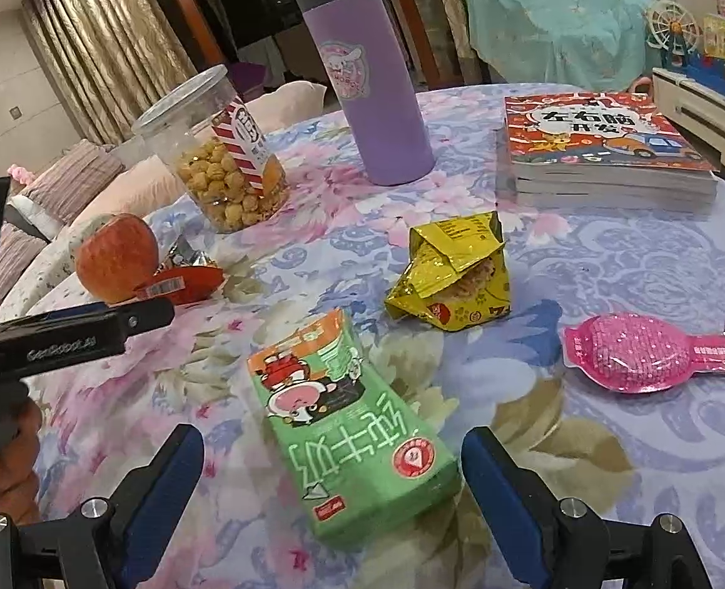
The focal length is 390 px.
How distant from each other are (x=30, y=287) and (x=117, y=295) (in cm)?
121.3

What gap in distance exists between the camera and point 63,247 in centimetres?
122.9

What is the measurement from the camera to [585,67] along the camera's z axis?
3.850ft

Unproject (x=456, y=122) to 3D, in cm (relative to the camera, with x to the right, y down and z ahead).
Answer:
(10.6, -19.2, 39.1)

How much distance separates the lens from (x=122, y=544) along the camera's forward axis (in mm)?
55

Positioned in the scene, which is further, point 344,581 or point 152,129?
point 152,129

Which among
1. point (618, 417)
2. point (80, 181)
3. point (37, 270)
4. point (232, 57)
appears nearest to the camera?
point (618, 417)

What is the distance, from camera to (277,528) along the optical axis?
128mm

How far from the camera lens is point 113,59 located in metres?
1.858

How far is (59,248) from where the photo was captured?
125.8cm

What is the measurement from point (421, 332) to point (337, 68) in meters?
0.212

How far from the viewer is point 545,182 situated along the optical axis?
0.741 feet

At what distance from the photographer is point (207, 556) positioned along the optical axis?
0.124 metres

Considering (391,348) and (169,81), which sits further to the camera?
(169,81)

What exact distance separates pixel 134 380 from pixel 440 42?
2647 mm

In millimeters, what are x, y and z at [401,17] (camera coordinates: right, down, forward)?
(394, -2449, 2743)

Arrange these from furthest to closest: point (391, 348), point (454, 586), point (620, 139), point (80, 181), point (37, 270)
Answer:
point (80, 181) > point (37, 270) > point (620, 139) > point (391, 348) > point (454, 586)

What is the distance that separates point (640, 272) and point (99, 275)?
41.9cm

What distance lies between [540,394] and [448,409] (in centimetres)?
3.8

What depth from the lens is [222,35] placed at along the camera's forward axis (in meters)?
2.646

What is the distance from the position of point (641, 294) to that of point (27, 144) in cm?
300.8

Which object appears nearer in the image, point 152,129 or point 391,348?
point 391,348

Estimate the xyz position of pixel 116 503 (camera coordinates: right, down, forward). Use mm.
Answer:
(-56, 47, 65)
